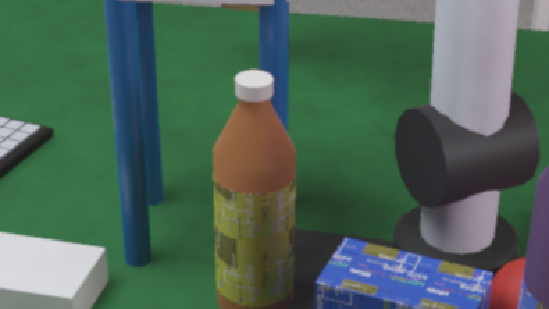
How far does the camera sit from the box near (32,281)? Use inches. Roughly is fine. It's about 39 inches away.
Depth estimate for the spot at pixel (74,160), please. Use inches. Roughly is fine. 48 inches.
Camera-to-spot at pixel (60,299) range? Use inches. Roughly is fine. Approximately 38 inches.
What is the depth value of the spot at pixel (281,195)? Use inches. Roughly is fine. About 37 inches from the camera.
